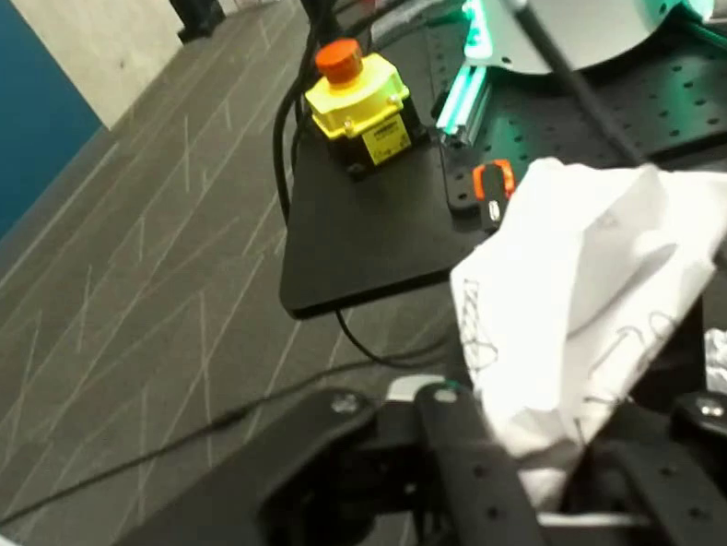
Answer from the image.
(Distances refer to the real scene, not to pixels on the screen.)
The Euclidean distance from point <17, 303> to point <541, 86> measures 6.7 ft.
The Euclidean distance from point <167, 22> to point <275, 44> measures 1.7 ft.
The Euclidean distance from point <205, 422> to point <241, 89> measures 5.0 ft.
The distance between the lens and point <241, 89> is 8.6 ft.
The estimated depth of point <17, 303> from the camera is 7.1 ft.
